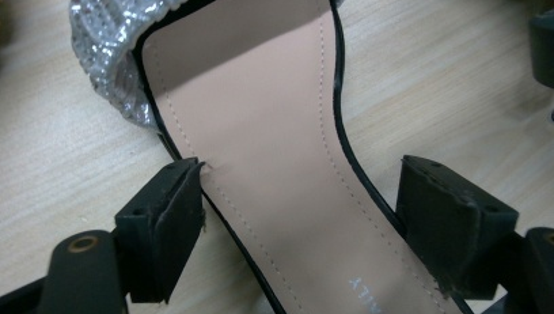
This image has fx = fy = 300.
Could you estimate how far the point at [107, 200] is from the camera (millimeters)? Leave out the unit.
115
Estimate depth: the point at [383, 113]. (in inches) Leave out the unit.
5
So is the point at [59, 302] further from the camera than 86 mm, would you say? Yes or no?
no
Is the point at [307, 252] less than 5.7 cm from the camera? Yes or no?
no
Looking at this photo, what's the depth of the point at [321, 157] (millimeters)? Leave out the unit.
119
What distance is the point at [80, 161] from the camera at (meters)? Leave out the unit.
0.11
